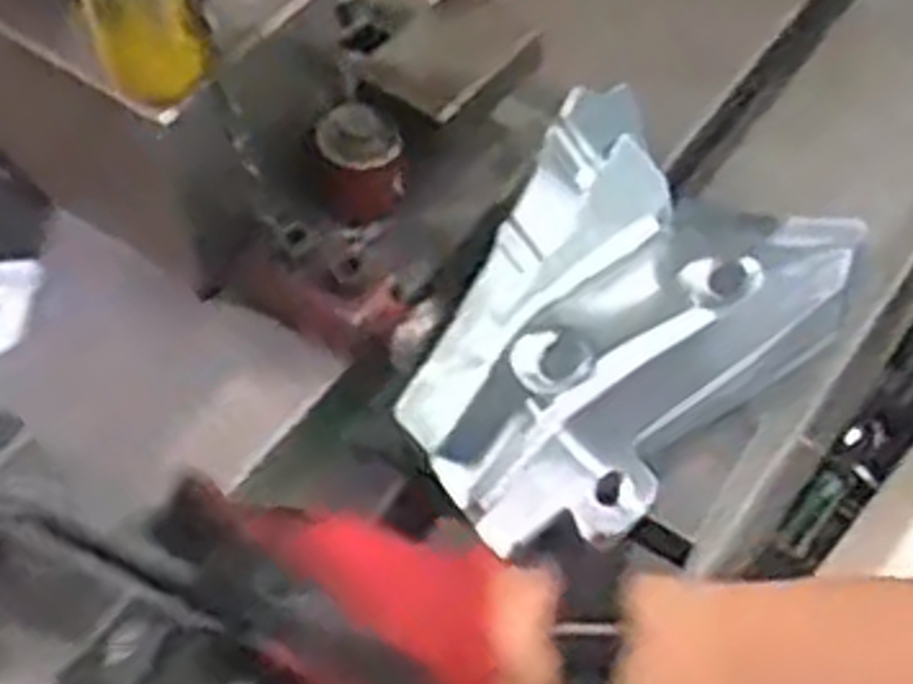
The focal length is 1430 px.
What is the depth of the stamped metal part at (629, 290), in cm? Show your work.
Edge pixels: (696, 202), (500, 552)
Real size ≈ 18.5 cm
Size in pixels = √((696 − 500)² + (552 − 202)²) = 401 px
Distance from the camera = focal length × real size ÷ size in pixels = 1430 × 18.5 ÷ 401 = 66.0 cm
